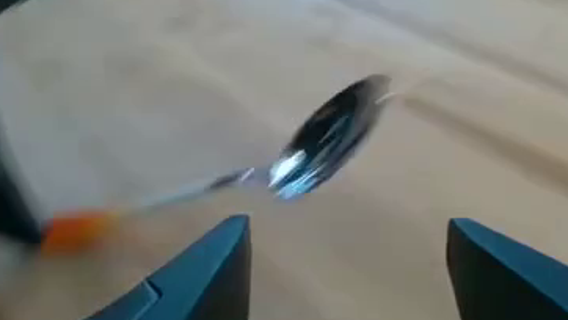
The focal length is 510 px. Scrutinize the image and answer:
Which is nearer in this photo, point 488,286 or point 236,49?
point 488,286

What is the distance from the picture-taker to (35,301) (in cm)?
21.4

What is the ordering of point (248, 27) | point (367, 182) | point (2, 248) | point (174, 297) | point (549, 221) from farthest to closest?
point (248, 27)
point (2, 248)
point (367, 182)
point (549, 221)
point (174, 297)

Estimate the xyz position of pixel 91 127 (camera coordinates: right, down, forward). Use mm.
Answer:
(-104, -18, 281)

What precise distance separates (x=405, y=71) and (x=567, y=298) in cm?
19.3

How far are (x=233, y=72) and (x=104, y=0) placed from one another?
15.9 centimetres

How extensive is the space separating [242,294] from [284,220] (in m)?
0.11

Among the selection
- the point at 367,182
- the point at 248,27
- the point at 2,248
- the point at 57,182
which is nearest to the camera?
the point at 367,182

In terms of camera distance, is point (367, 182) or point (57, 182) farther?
point (57, 182)

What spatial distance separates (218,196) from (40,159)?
0.371ft

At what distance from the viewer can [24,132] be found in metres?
0.29

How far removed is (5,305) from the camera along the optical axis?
216mm

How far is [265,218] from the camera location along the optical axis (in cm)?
21.1

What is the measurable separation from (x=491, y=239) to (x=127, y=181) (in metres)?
0.19

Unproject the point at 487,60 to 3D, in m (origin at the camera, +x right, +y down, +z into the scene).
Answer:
(0.098, -0.048, 0.238)

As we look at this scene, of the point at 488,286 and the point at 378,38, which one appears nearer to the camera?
the point at 488,286

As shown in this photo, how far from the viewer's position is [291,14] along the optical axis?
12.03 inches

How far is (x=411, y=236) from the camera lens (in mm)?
188

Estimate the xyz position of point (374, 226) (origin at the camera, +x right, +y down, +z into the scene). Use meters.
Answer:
(0.035, 0.026, 0.195)

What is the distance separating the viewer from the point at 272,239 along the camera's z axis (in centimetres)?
20.4

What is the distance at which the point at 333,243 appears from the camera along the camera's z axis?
195 mm

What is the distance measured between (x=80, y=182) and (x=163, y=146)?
0.143ft

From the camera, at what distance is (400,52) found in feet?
0.84
